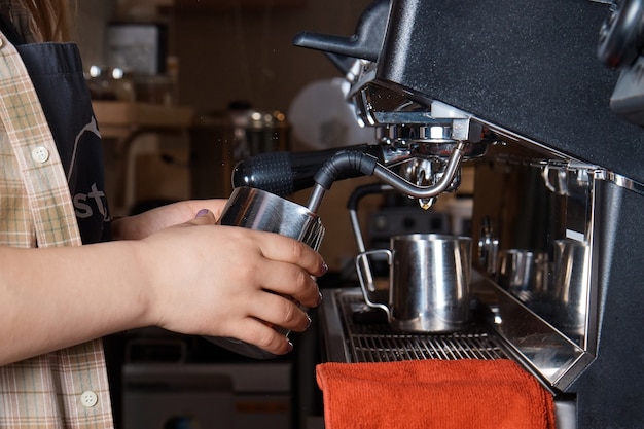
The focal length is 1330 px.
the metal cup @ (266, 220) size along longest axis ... 13.0 centimeters
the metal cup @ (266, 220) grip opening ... 8.2 centimeters
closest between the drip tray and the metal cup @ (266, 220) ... the metal cup
